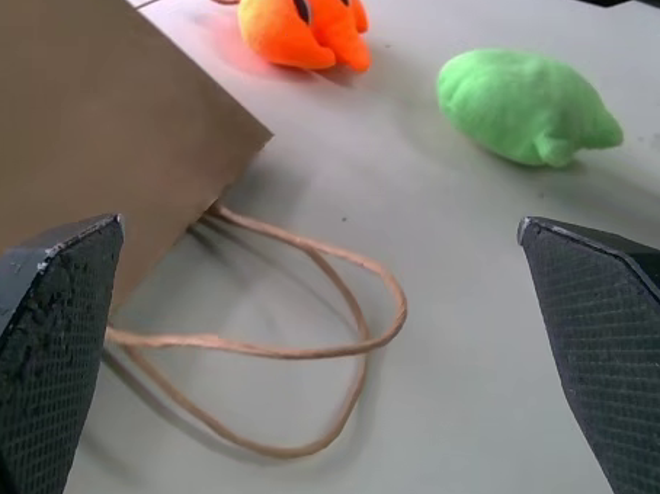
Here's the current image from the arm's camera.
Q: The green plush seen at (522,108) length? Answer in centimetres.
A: 11.1 cm.
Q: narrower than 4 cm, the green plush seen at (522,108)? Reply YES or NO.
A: NO.
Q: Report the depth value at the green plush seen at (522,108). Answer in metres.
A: 0.299 m.
